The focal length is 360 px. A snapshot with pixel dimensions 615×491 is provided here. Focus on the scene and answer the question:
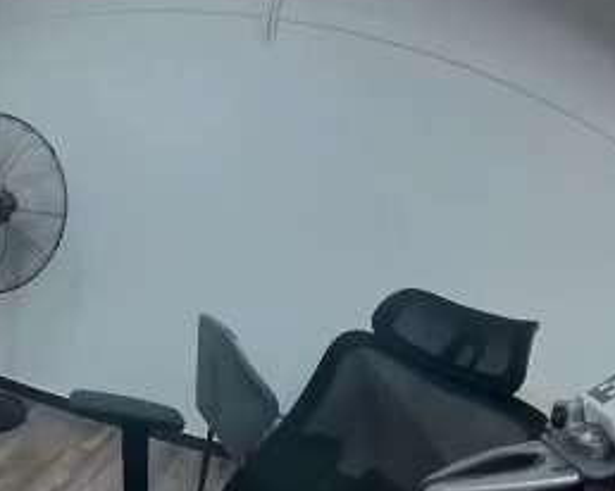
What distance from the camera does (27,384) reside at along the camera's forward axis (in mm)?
1499

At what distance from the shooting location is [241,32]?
1655 mm

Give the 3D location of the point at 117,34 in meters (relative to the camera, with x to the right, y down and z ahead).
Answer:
(-0.871, -1.114, 1.622)

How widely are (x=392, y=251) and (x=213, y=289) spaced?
0.818m

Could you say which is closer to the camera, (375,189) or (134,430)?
(134,430)

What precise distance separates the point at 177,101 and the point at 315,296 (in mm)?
1102

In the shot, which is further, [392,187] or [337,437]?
[392,187]

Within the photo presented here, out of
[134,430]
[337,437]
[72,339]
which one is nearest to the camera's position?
[134,430]

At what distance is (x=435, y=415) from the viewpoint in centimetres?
61.3

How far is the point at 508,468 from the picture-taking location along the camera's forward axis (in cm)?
22.8

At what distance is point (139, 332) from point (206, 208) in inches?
26.64

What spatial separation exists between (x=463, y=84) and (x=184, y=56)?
1.275 metres

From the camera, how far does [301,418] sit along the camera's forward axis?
74.0 centimetres

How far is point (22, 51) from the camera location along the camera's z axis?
1587 mm

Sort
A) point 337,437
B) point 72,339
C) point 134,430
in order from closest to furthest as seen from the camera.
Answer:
1. point 134,430
2. point 337,437
3. point 72,339

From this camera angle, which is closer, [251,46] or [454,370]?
[454,370]

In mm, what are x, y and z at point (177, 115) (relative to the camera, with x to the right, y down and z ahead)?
(-570, -624, 1622)

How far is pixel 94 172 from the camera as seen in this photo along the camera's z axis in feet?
5.211

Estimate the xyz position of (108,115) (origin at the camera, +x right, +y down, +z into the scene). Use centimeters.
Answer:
(-91.6, -67.8, 160.3)

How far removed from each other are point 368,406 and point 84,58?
79.28 inches

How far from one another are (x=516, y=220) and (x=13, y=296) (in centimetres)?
256.4

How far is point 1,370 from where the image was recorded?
1.496m

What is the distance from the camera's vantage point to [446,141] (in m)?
1.681
